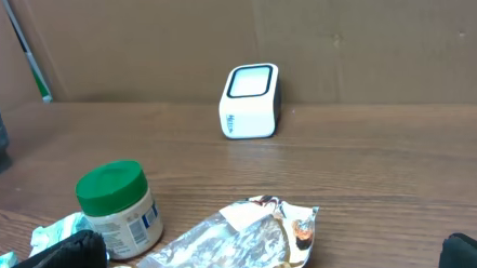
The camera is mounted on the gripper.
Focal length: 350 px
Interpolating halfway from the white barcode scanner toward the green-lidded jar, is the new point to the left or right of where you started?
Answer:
left
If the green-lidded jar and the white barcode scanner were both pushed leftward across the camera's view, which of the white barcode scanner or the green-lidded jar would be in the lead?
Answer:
the green-lidded jar
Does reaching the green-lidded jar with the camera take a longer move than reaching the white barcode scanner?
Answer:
no
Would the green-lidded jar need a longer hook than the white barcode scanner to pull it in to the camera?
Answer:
no
